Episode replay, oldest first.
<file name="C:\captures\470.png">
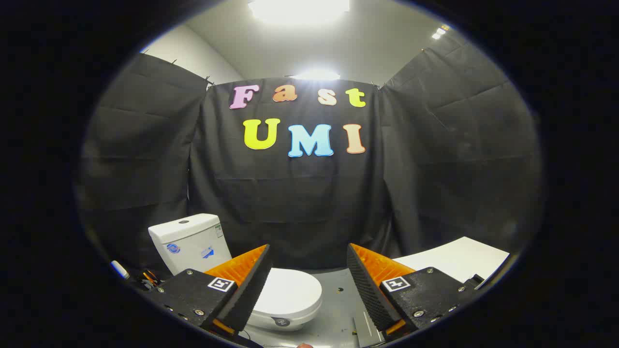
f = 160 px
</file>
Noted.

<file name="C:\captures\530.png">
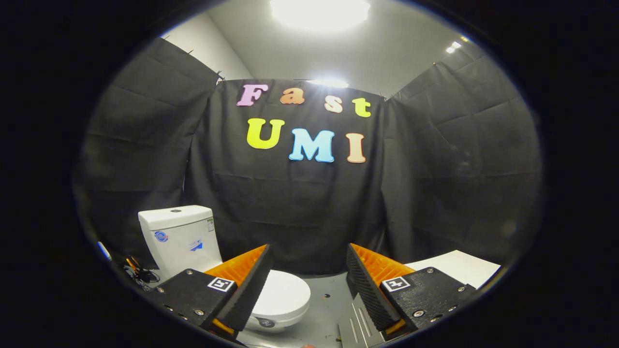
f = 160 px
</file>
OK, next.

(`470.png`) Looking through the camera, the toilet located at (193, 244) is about 0.411 m away.
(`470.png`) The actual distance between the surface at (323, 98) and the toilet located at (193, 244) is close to 1.531 m.
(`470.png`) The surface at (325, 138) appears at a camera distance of 1.239 m.
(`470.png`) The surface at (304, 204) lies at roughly 1.198 m from the camera.
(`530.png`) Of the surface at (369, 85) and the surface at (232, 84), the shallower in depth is the surface at (232, 84).
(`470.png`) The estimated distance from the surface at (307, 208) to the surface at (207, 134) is 1.120 m.
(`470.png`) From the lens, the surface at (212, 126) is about 1.091 m away.
